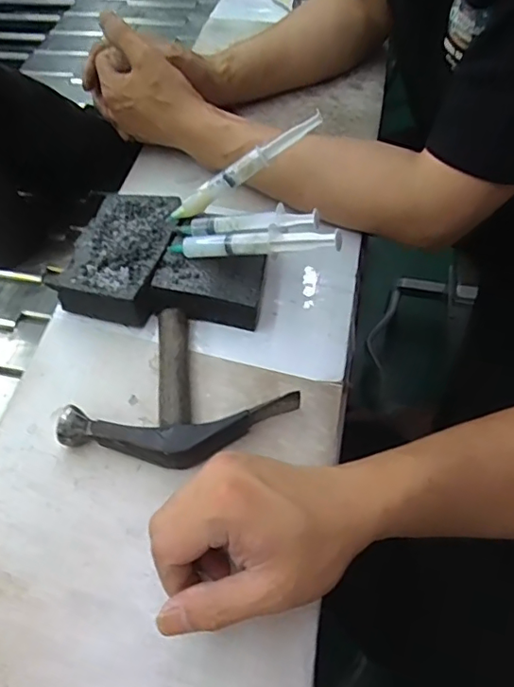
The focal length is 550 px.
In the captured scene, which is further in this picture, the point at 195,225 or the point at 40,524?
the point at 195,225

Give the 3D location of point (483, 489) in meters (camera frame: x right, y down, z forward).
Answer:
(0.140, 0.091, 0.345)

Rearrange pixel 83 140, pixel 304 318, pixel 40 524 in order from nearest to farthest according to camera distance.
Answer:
pixel 40 524
pixel 304 318
pixel 83 140

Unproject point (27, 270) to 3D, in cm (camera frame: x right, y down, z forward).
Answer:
(-24.7, -7.8, 58.3)

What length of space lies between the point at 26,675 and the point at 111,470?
5.17 inches

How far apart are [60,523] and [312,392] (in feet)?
0.663

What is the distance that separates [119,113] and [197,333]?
0.837 feet

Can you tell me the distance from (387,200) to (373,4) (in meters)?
0.317

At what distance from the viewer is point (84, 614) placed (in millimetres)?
328

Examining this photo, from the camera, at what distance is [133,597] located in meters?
0.333

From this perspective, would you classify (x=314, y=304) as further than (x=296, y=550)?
Yes

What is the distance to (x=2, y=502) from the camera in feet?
1.206

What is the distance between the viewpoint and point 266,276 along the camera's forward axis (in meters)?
0.491

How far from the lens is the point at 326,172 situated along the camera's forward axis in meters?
0.484

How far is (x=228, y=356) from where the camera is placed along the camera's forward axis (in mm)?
441

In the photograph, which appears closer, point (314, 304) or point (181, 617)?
point (181, 617)

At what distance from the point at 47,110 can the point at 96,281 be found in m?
0.226

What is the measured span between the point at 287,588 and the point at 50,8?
1.074 m

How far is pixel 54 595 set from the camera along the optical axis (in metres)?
0.333

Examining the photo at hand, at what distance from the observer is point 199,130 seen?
532mm

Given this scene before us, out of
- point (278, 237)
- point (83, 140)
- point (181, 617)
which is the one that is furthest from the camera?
point (83, 140)

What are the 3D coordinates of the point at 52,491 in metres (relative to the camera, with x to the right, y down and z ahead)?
(-0.143, 0.103, 0.373)

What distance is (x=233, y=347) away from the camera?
44.6 cm
